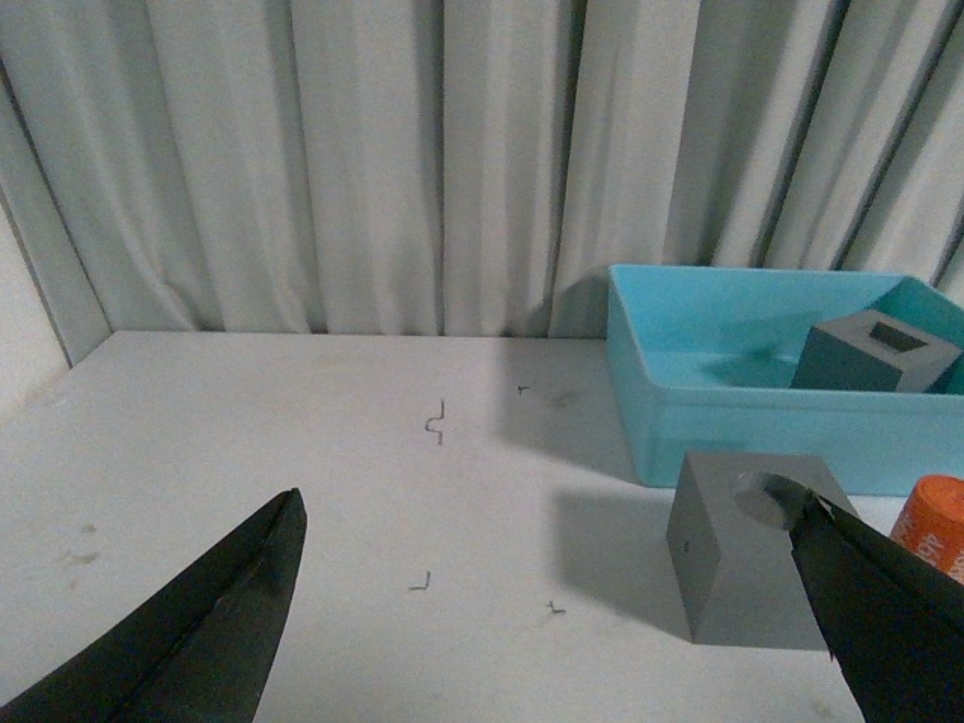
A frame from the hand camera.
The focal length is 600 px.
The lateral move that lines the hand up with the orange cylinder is 0.260 m right.
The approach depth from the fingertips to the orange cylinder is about 0.185 m.
